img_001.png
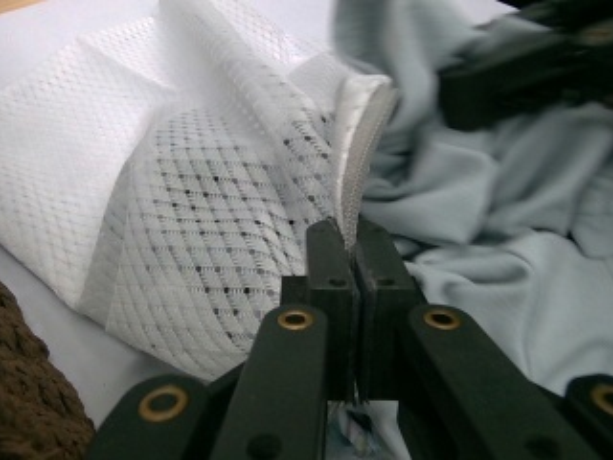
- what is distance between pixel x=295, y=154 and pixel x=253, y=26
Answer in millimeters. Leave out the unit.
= 243
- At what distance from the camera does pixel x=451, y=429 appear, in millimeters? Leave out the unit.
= 54
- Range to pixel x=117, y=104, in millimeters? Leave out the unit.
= 265
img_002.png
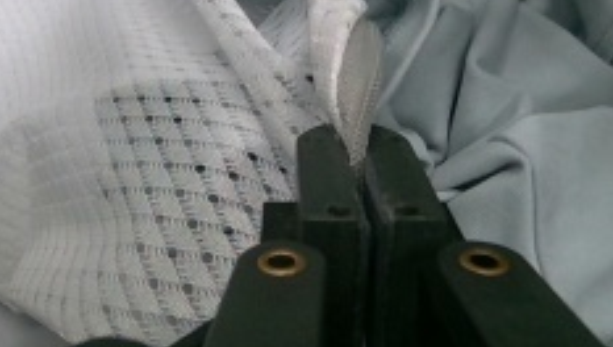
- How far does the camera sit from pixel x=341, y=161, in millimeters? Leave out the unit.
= 95
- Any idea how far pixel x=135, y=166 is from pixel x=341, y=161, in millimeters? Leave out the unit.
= 68
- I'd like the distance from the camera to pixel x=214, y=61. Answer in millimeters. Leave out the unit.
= 150
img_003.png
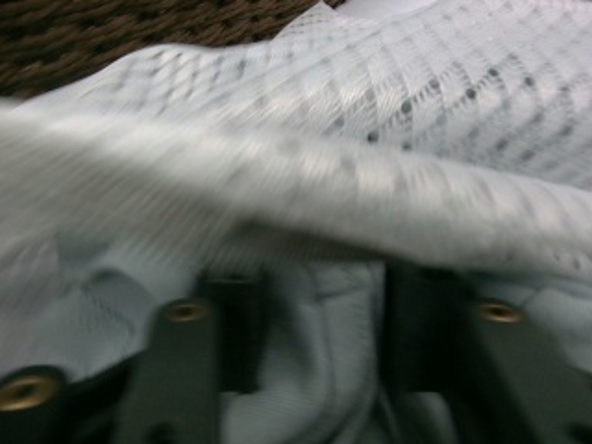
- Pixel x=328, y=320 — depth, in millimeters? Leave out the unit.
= 86
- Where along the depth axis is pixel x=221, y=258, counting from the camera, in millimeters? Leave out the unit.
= 83
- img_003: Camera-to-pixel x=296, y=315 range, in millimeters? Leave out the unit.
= 87
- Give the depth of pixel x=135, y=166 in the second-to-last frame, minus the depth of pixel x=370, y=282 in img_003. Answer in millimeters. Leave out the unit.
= 55
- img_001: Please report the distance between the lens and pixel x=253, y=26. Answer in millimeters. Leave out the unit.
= 329
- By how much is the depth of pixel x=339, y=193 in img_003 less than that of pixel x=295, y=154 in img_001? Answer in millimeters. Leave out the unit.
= 57
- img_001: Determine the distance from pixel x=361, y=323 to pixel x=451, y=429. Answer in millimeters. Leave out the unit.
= 30
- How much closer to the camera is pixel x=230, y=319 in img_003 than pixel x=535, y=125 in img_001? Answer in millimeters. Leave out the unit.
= 59
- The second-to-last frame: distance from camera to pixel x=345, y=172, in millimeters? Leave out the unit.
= 91
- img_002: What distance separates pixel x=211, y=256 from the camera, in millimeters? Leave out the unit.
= 123
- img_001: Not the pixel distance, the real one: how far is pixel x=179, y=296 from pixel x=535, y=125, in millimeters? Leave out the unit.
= 133
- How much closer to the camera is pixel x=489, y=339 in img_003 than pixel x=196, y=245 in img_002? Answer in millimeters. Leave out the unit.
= 59
